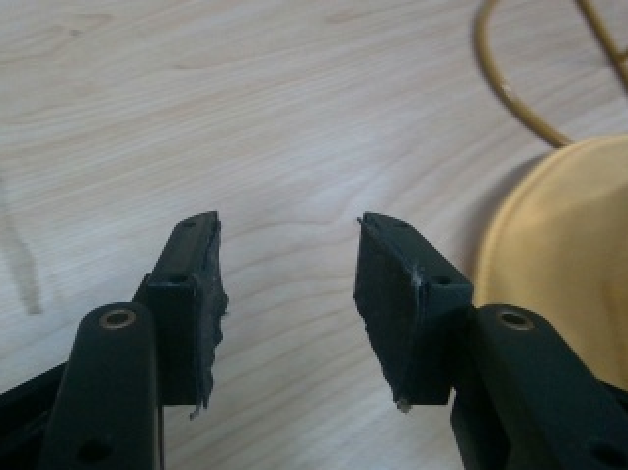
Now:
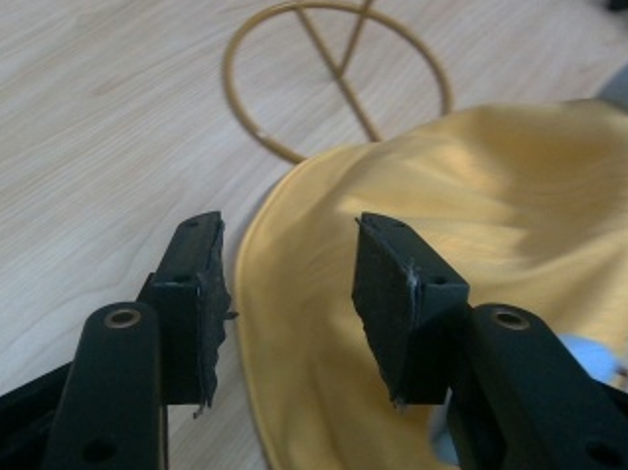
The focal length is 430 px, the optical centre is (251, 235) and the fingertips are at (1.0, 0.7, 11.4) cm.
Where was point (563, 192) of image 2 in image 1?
out of view
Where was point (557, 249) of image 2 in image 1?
out of view
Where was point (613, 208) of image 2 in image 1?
out of view
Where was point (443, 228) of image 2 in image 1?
out of view
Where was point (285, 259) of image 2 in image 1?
[569, 243]
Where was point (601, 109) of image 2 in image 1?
out of view
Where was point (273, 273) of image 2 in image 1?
[543, 255]
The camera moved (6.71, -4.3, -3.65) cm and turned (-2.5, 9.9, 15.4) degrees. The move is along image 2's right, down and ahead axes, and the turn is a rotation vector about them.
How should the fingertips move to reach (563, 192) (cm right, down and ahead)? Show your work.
Match in image 1: out of view, so can't triangulate
Estimated depth ≈ 14.0 cm
Right of the camera = (x − centre x) × depth ÷ focal length = (563 − 251) × 14.0 ÷ 430 = 10.2 cm
Down from the camera = (y − centre y) × depth ÷ focal length = (192 − 235) × 14.0 ÷ 430 = -1.4 cm
From the fingertips = (right, down, depth) − fingertips = (10.2, -1.4, 14.0) − (1.0, 0.7, 11.4) = (9.2, -2.1, 2.6) cm
Would the fingertips close on that exact spot? no
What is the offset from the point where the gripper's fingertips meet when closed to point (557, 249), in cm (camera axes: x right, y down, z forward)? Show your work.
Match in image 1: out of view, so can't triangulate
Estimated depth ≈ 12.4 cm
Right of the camera = (x − centre x) × depth ÷ focal length = (557 − 251) × 12.4 ÷ 430 = 8.8 cm
Down from the camera = (y − centre y) × depth ÷ focal length = (249 − 235) × 12.4 ÷ 430 = 0.4 cm
From the fingertips = (right, down, depth) − fingertips = (8.8, 0.4, 12.4) − (1.0, 0.7, 11.4) = (7.8, -0.3, 1.0) cm
Would the fingertips close on that exact spot? no
